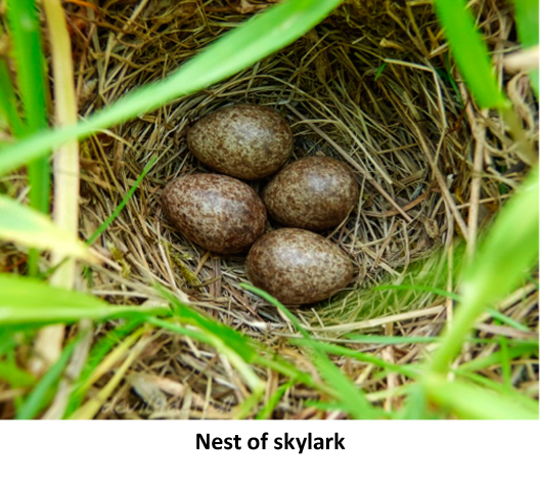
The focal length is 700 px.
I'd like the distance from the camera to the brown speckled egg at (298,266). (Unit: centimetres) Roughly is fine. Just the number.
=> 16
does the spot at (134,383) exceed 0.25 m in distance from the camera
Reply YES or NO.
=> NO
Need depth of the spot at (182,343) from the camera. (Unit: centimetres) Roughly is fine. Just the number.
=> 13
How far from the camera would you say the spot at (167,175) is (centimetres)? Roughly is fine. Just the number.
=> 17
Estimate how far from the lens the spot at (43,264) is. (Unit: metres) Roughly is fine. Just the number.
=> 0.12
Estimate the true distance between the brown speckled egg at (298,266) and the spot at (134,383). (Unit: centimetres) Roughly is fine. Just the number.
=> 5
